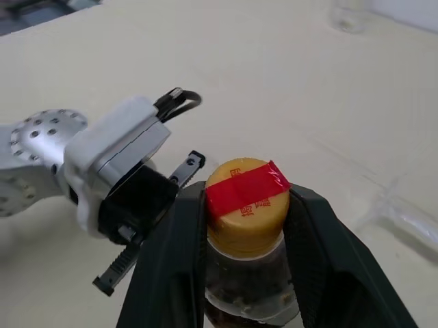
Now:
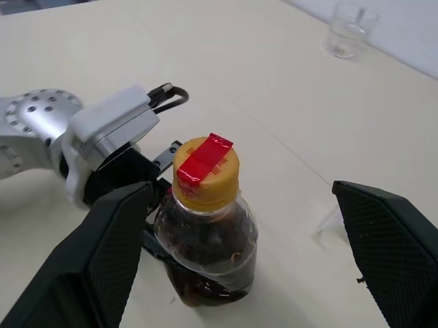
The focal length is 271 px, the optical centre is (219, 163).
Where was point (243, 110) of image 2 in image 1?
[255, 103]
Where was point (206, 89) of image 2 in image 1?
[212, 87]
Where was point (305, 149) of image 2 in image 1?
[328, 136]
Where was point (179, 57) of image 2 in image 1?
[179, 56]
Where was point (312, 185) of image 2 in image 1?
[342, 174]
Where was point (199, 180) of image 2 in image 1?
moved
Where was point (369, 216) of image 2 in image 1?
on the gripper
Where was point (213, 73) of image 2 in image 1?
[217, 68]
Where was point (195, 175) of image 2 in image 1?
moved
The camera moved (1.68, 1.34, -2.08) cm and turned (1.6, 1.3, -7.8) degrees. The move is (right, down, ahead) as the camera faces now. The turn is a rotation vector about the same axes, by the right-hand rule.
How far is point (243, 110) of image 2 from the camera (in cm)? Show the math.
In image 1: (255, 103)
Lens distortion: small
With the camera's turn undone = (255, 103) rotated by (-1.6, -1.3, 7.8) degrees = (256, 116)
Shift in x = 256 − 243 = 13 px
Pixels from centre = 256 − 219 = 37 px
Depth = (focal length × move right − pixels from centre × move ahead) / shift = (271 × 1.68 − 37 × (-2.08)) / 13 = (455.28 − (-76.96)) / 13 = 532.24 / 13 = 40.9 cm
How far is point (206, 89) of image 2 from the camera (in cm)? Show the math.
In image 1: (212, 87)
Lens distortion: small
With the camera's turn undone = (212, 87) rotated by (-1.6, -1.3, 7.8) degrees = (216, 94)
Shift in x = 216 − 206 = 10 px
Pixels from centre = 216 − 219 = -3 px
Depth = (focal length × move right − pixels from centre × move ahead) / shift = (271 × 1.68 − (-3) × (-2.08)) / 10 = (455.28 − 6.24) / 10 = 449.04 / 10 = 44.9 cm
